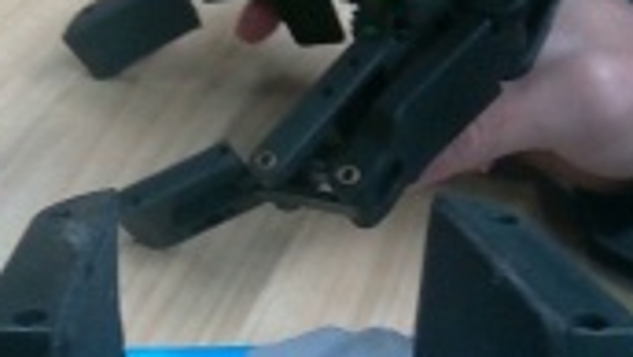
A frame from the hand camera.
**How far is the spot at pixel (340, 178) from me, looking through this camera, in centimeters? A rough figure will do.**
20

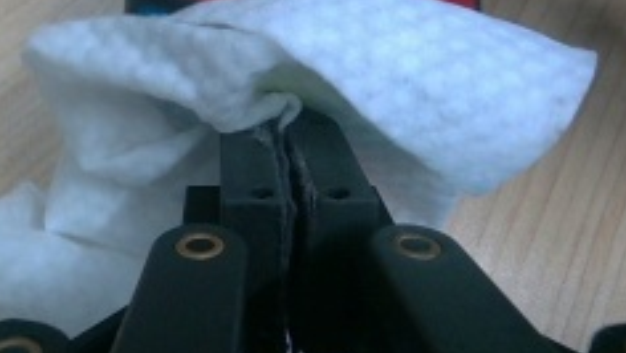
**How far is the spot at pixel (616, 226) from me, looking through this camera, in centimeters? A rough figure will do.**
17

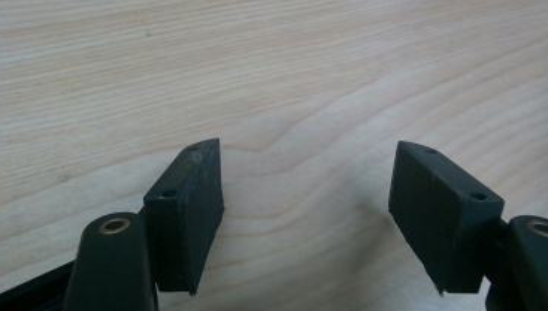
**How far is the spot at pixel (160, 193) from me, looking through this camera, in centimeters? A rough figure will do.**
7

